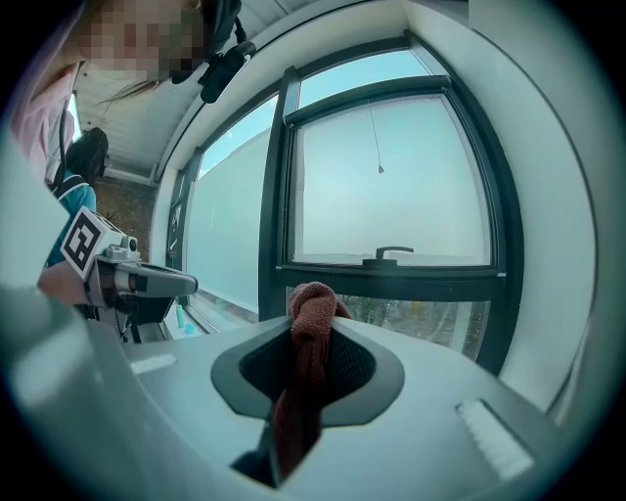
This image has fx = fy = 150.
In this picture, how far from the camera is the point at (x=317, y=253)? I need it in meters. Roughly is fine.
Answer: The camera is 0.58 m from the point at (x=317, y=253).
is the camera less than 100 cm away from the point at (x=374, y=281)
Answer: yes
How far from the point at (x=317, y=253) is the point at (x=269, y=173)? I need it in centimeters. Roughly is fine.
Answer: About 40 cm apart.
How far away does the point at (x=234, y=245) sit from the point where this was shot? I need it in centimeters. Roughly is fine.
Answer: Somewhere near 85 cm.
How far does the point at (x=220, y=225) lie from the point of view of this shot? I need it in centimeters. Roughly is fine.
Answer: It's 94 cm away.
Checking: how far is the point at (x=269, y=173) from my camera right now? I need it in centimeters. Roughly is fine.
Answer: Close to 59 cm.
